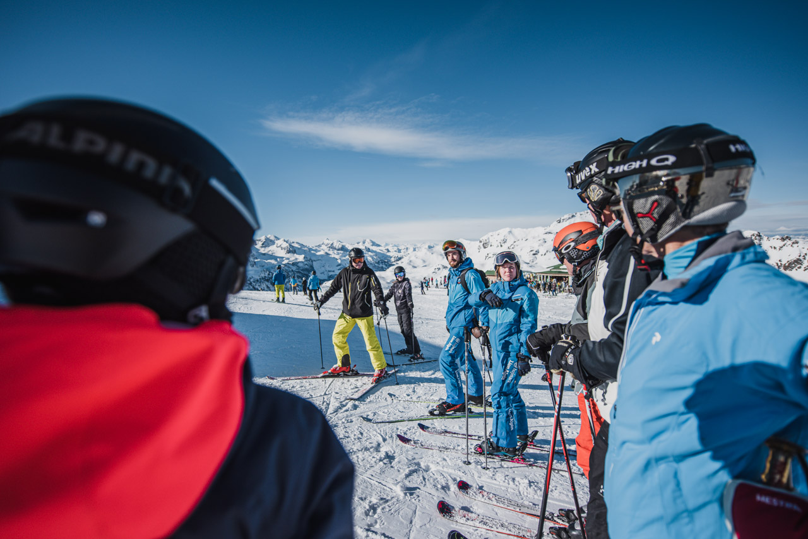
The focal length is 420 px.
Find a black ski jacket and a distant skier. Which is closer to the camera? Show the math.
Black ski jacket: at (611, 304), depth ≈ 176.4 cm
Distant skier: at (507, 351), depth ≈ 329.9 cm
Comparison: 176.4 < 329.9
Closer to the camera: black ski jacket
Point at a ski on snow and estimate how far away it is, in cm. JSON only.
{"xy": [479, 437], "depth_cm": 338.5}
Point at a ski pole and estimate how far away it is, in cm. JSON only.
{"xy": [466, 355], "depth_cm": 378.9}
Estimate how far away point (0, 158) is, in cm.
80.1
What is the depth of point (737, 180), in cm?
129.8
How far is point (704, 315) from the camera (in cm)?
117.0
